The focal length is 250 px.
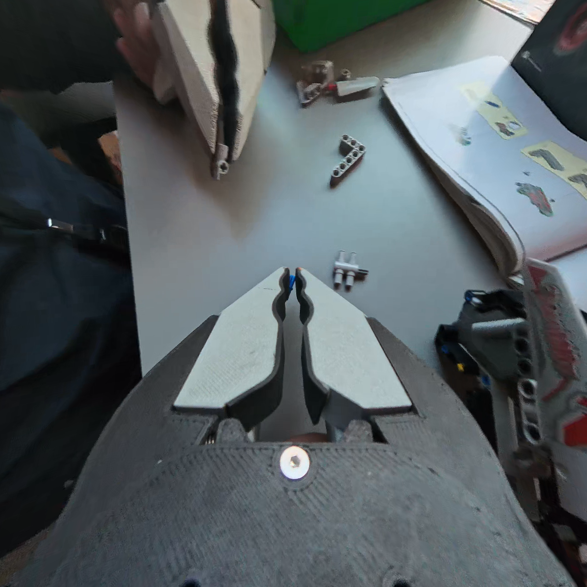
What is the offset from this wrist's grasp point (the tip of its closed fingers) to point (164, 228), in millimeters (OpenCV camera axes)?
(-95, -34, 29)

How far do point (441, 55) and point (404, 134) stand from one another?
0.109m

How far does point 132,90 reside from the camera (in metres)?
0.224

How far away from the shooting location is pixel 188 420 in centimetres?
6.1

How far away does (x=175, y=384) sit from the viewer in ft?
0.229

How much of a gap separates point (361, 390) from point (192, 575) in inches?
1.93

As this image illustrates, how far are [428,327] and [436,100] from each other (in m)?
0.202

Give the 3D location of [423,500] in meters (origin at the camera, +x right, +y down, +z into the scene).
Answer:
(0.024, 0.038, 0.045)

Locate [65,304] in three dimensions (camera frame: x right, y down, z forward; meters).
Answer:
(-0.168, 0.008, 0.182)

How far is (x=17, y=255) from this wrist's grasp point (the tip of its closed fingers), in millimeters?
188

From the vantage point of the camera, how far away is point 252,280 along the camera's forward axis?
0.562ft

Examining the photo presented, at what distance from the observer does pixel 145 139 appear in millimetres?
206

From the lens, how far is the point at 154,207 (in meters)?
0.187

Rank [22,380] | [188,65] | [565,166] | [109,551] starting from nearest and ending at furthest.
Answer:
[109,551], [188,65], [22,380], [565,166]

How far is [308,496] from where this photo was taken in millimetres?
45

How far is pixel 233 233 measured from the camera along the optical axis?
18.2cm

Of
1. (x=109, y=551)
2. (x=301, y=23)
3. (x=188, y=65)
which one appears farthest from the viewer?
(x=301, y=23)

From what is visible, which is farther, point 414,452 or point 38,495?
point 38,495

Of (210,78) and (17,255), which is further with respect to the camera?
(17,255)

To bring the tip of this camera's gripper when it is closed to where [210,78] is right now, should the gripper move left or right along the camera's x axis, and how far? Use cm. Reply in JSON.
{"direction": "left", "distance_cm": 4.4}

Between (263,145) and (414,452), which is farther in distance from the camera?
(263,145)

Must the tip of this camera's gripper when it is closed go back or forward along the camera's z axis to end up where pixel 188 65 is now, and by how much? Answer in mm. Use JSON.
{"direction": "back", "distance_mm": 26}

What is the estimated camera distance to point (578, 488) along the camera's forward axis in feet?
0.256

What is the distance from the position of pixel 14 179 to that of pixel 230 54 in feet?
0.603

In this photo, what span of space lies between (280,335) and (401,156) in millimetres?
195

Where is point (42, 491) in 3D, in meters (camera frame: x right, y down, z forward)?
(-0.204, 0.161, 0.201)

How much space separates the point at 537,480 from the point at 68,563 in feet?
0.585
